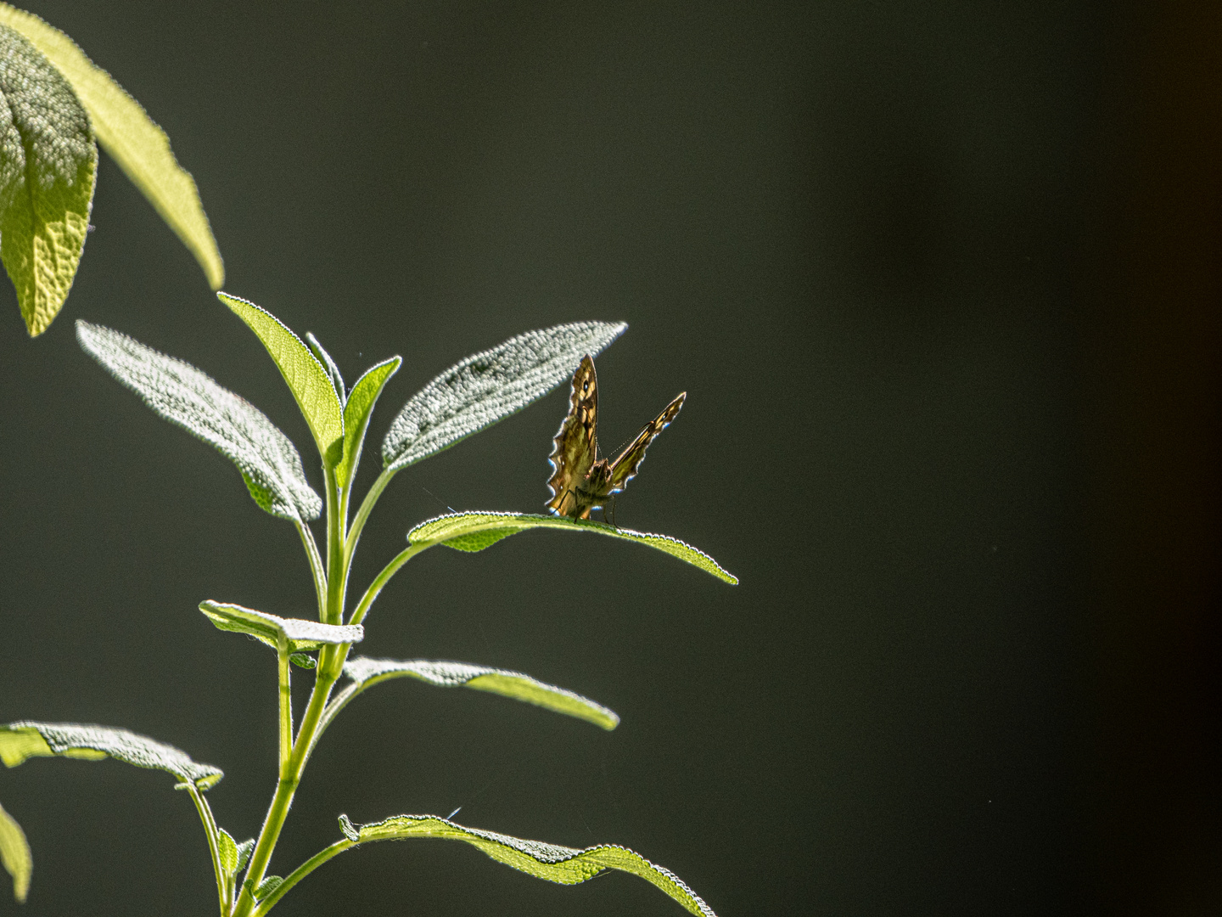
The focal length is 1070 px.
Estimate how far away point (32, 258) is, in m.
0.09
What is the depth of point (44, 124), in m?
0.09
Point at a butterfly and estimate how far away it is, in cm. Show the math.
Position in the image: (583, 450)
Endpoints: (566, 514), (593, 361)
Size in the image = √((593 - 566)² + (514 - 361)²) = 155 px
True size ≈ 2.8 cm
Depth = focal length · true size / size in the image = 1070 · 2.8 / 155 = 19.3 cm
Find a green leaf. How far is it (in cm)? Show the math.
Position in the image: (519, 522)
Endpoints: (412, 530), (737, 578)
Size in the image = √((737 - 412)² + (578 - 530)²) = 329 px
True size ≈ 4.5 cm
Depth = focal length · true size / size in the image = 1070 · 4.5 / 329 = 14.6 cm
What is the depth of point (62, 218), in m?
0.09
